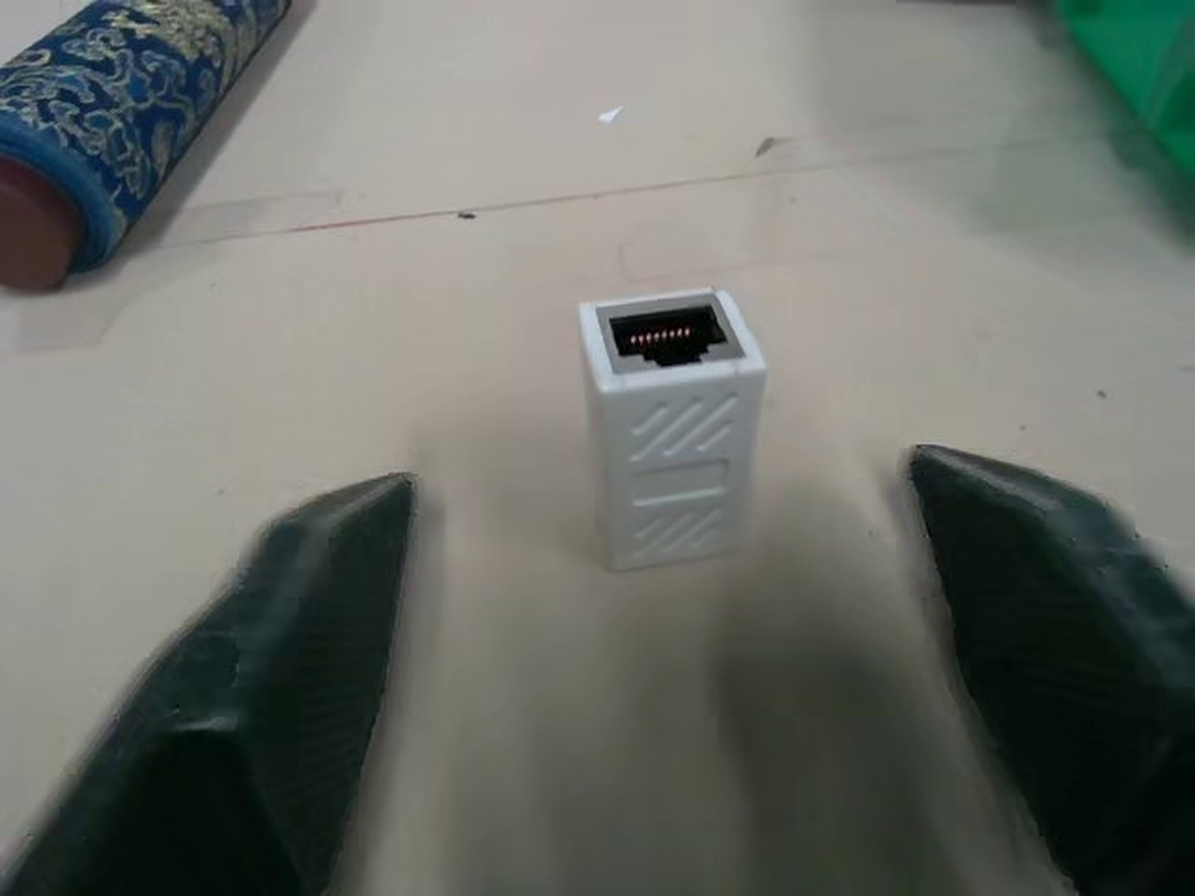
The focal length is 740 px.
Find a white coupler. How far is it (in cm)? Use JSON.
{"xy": [671, 428], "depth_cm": 9.0}
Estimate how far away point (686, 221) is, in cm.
16.7
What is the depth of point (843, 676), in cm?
8.9
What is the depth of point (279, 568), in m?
0.068
